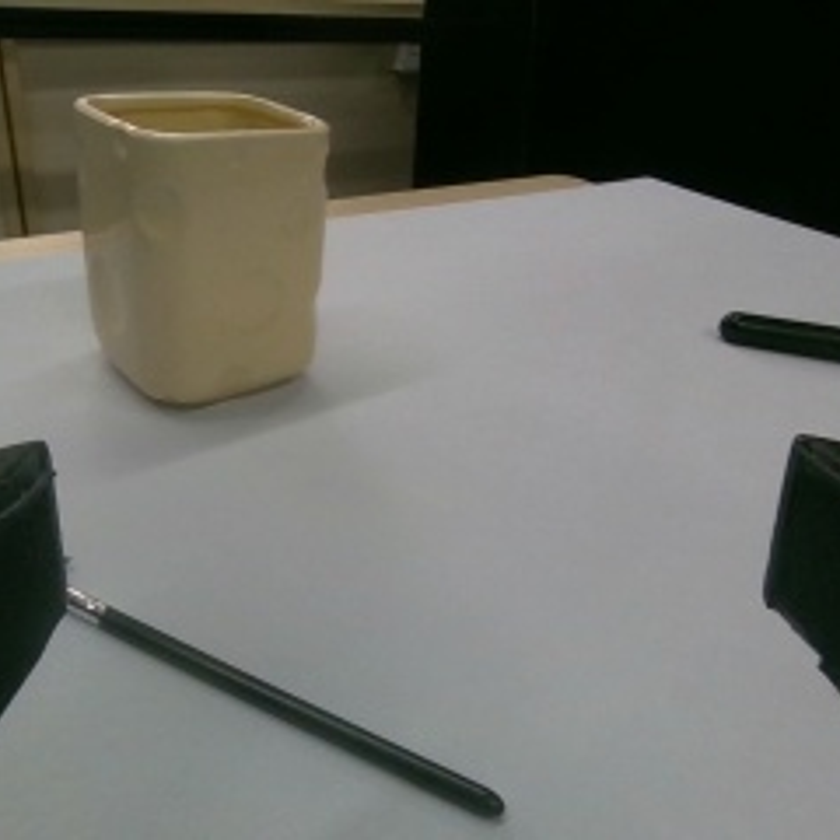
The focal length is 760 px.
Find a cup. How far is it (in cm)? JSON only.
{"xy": [201, 246], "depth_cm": 27.2}
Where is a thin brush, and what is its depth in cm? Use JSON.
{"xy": [278, 701], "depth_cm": 19.4}
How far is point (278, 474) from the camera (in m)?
0.281
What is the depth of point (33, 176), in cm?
145.9
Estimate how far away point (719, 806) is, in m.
0.181
